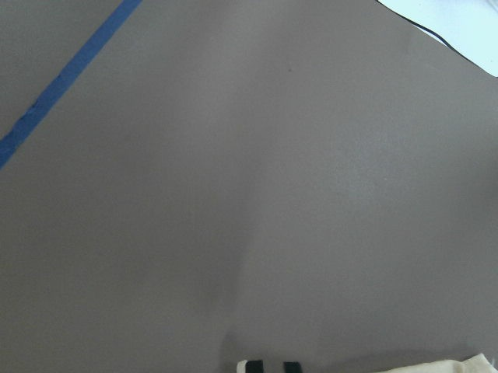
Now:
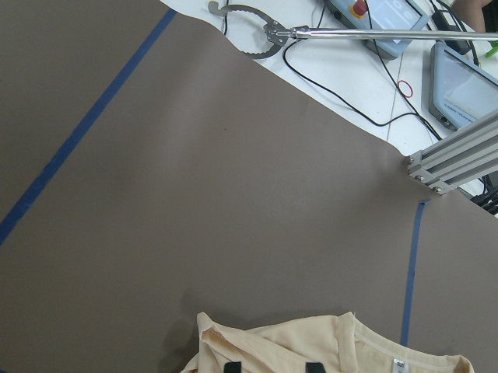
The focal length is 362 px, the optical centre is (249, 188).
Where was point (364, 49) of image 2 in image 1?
out of view
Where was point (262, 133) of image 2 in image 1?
[345, 76]
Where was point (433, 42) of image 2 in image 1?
out of view
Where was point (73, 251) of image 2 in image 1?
[53, 255]
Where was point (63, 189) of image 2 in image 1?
[42, 157]
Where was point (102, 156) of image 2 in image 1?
[103, 108]
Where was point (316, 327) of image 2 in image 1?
out of view
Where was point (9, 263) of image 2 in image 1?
out of view
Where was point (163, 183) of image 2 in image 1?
[194, 149]
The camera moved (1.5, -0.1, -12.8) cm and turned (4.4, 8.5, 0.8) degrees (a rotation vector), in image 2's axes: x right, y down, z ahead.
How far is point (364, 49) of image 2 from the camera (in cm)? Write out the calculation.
Same point in image 1: out of view, so can't triangulate
Estimated depth ≈ 75.5 cm
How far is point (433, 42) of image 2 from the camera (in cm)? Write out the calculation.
Same point in image 1: out of view, so can't triangulate
Estimated depth ≈ 88.4 cm
